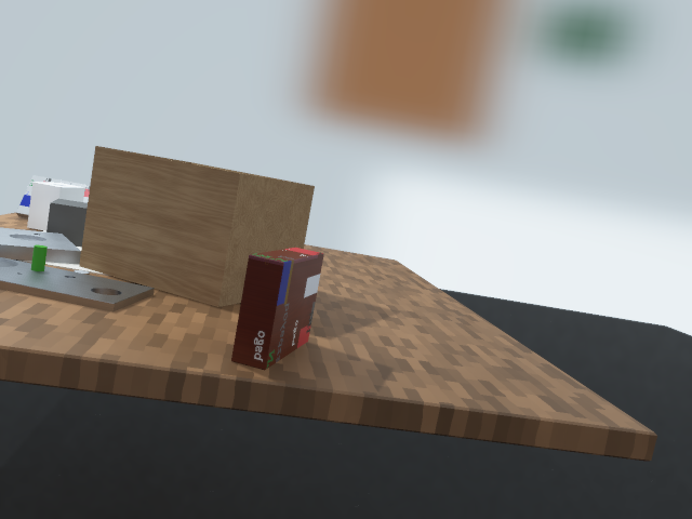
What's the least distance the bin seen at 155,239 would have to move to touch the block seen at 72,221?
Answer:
11.3 cm
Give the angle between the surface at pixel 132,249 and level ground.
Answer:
90 deg
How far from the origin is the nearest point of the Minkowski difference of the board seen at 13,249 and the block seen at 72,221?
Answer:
1.0 cm
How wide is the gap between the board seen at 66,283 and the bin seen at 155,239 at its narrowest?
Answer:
2.4 cm
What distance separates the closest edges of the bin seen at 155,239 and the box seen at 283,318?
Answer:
10.7 cm
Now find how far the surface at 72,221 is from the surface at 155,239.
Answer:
26.4 cm
